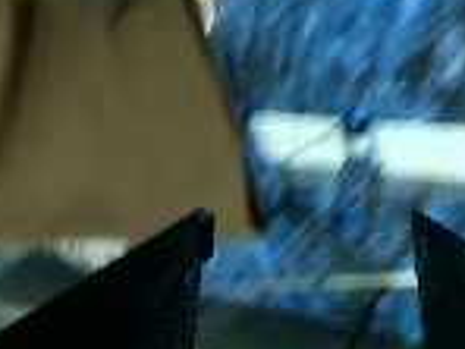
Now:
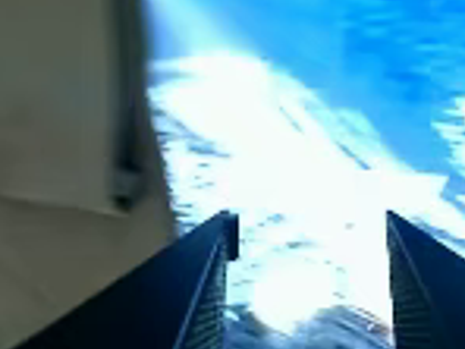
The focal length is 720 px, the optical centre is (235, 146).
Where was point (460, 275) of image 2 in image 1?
on the gripper
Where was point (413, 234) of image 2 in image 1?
on the gripper
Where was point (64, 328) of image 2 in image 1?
on the gripper
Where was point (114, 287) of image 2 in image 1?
on the gripper
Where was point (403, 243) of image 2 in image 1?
on the gripper
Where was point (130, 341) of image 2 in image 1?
on the gripper
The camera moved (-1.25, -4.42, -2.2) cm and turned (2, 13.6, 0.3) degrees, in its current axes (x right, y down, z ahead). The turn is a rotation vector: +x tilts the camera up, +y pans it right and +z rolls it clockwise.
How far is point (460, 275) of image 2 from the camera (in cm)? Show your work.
Same point in image 1: it moves with the camera, so can't triangulate
Depth ≈ 12.8 cm
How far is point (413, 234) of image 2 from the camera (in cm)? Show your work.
Same point in image 1: it moves with the camera, so can't triangulate
Depth ≈ 14.9 cm
